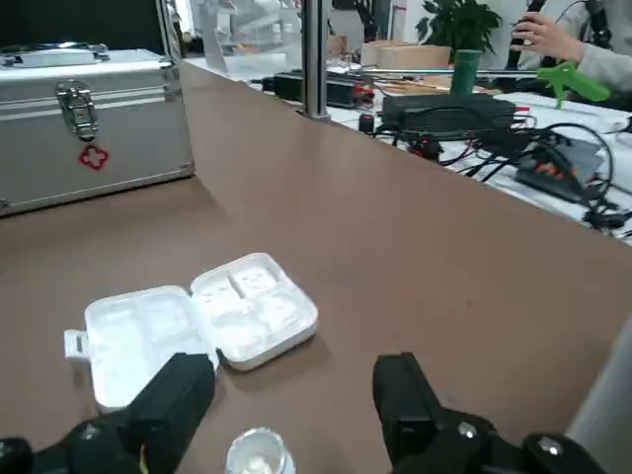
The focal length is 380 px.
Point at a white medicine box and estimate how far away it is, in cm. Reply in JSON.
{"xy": [197, 326], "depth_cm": 28.9}
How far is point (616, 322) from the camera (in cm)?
31.4
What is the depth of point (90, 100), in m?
0.439
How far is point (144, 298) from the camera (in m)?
0.309
